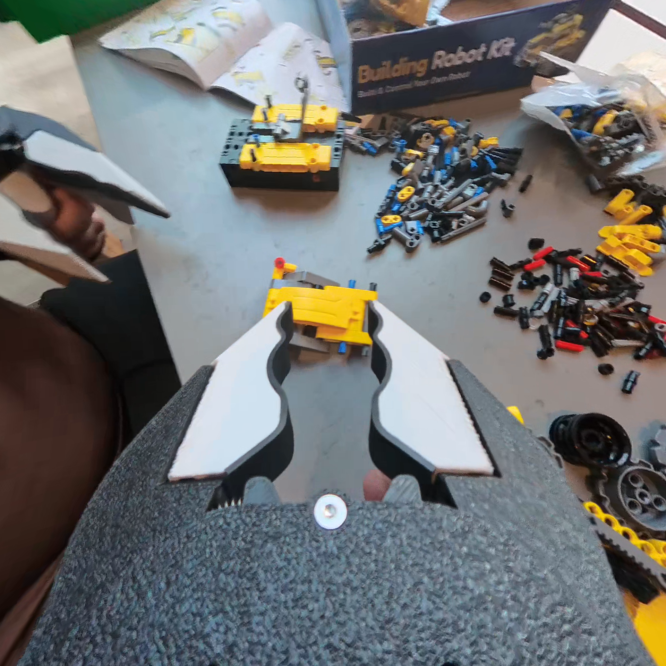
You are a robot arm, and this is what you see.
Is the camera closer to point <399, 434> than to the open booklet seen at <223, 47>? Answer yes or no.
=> yes
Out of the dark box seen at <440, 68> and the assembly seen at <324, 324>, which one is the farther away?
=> the dark box
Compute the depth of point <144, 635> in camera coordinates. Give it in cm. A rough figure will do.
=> approximately 4cm
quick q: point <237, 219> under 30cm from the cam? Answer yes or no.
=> yes
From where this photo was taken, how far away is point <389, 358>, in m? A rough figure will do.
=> approximately 0.10m
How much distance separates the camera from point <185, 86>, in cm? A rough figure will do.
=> approximately 32cm
